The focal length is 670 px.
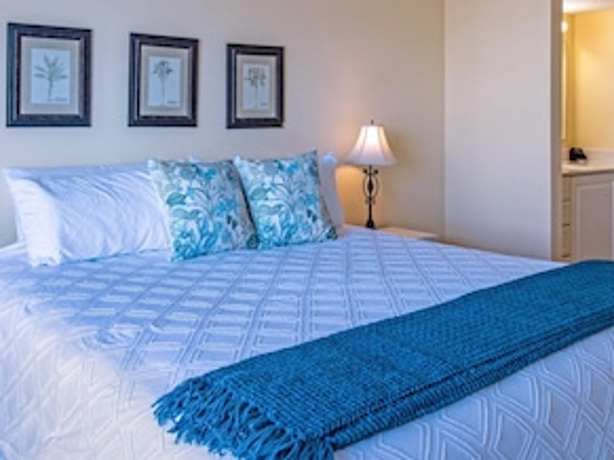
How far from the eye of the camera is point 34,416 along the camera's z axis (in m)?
1.71

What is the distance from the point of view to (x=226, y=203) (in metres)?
2.82

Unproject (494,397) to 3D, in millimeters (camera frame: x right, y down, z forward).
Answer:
(377, 341, 1486)

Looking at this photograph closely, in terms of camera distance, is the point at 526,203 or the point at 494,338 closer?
the point at 494,338

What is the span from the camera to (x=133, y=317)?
5.98ft

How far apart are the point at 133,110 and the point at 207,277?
1.20 meters

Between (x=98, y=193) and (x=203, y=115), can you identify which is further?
(x=203, y=115)

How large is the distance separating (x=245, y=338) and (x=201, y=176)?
128 centimetres

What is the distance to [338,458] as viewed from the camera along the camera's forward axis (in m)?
1.18

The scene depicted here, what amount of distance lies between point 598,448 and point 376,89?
292cm

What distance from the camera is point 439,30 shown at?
15.1 feet

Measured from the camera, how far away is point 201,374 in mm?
1448

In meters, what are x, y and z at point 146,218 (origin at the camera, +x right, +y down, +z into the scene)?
(-0.68, -0.05, 2.76)

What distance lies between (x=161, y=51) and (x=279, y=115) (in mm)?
818

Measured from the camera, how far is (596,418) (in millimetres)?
1695

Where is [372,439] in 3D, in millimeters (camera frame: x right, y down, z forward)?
(107, 367, 1246)

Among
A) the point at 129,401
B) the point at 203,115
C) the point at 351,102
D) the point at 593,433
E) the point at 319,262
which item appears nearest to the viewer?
the point at 129,401

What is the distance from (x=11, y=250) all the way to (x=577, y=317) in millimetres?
2038

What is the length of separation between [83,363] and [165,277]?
0.78 metres

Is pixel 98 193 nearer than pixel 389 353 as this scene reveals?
No

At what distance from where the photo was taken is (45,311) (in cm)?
189

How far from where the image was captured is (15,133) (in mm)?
2791

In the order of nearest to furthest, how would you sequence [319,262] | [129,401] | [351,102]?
1. [129,401]
2. [319,262]
3. [351,102]
